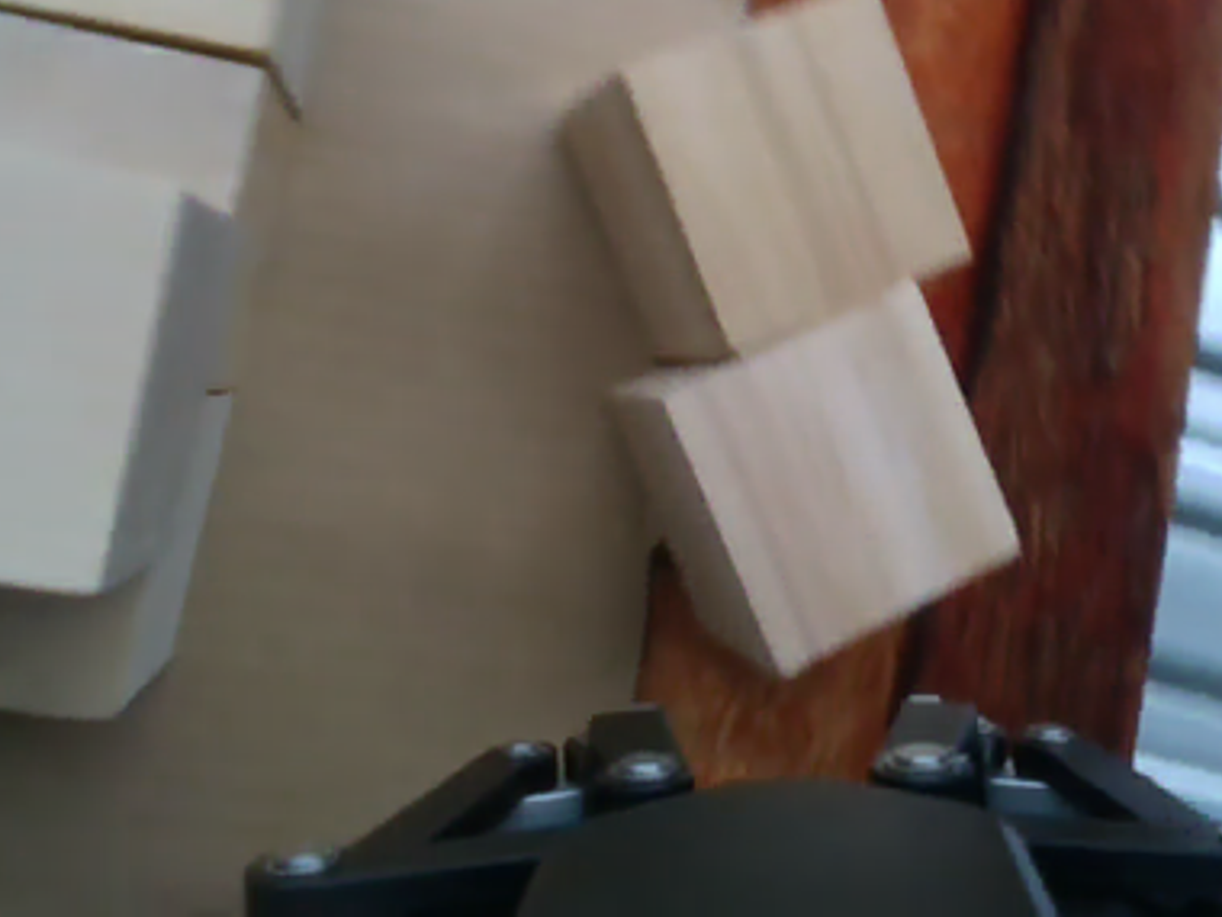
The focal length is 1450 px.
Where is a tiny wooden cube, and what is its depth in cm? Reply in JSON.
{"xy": [808, 452], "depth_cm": 29.0}
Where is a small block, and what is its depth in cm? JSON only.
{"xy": [1, 278], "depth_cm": 19.9}
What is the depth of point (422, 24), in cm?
33.0
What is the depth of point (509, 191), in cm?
33.3
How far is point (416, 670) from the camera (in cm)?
32.4
